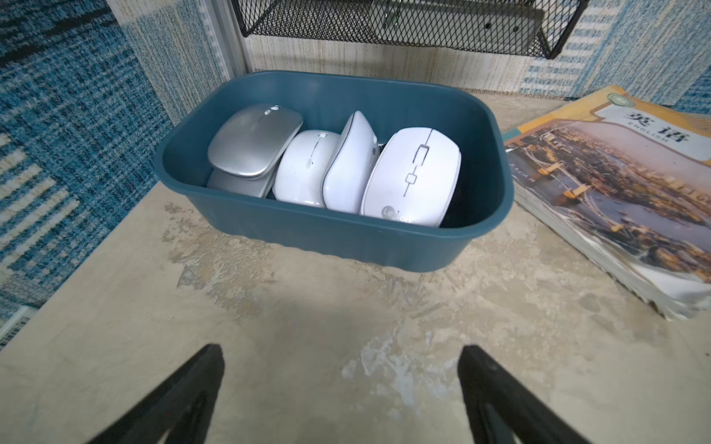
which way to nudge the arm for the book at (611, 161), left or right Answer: right
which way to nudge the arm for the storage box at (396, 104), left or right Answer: right
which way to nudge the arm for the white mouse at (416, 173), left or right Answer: right
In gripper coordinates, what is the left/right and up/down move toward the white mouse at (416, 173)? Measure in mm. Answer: right: 49, then up: 35
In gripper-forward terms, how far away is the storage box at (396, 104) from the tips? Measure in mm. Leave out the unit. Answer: 199
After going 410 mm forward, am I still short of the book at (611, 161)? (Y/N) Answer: N
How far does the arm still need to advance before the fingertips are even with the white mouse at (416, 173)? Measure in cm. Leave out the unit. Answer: 10.3
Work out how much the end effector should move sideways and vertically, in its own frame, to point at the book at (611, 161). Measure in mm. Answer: right: 252, then up: 25
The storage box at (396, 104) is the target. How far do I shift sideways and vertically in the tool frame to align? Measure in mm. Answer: right: 51, then up: 69
